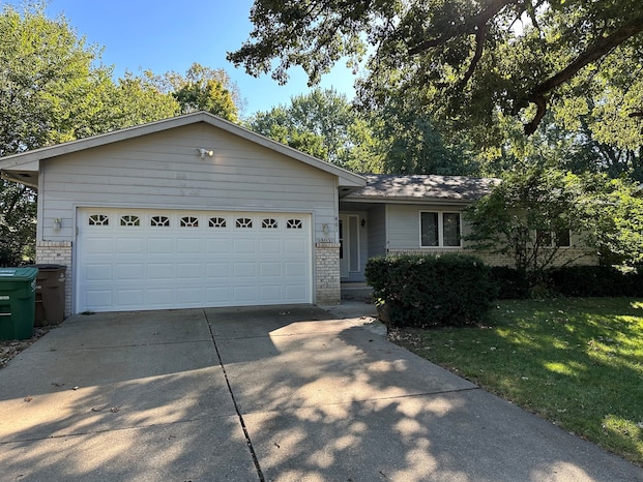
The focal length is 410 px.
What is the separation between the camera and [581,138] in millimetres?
29923

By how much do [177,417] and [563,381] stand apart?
14.0 feet

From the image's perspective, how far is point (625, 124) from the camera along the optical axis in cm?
1486

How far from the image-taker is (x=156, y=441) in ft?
10.5

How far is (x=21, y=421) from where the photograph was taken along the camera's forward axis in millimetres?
3558

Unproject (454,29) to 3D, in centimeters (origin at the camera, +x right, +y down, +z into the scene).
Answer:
(282, -450, 864)

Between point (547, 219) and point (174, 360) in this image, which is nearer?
point (174, 360)

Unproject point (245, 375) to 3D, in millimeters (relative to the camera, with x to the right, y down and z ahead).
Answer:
(-892, 1593, 4778)

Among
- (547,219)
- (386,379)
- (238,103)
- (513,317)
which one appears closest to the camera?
(386,379)

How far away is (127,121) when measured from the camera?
66.4ft

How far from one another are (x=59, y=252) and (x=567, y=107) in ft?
52.8

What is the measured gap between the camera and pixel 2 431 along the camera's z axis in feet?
11.0

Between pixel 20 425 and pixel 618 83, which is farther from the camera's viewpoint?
pixel 618 83

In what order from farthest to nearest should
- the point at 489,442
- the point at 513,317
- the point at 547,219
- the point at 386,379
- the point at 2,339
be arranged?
the point at 547,219 → the point at 513,317 → the point at 2,339 → the point at 386,379 → the point at 489,442

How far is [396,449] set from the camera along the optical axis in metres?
3.10

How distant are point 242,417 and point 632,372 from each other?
4.86 m

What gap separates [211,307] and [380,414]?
646 centimetres

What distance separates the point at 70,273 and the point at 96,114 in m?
12.6

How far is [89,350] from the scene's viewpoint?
5.88 meters

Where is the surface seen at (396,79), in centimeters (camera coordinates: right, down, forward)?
(209, -455, 1141)

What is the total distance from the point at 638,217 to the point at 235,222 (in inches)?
421

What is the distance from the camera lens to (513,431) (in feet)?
11.4

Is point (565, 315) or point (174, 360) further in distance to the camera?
point (565, 315)
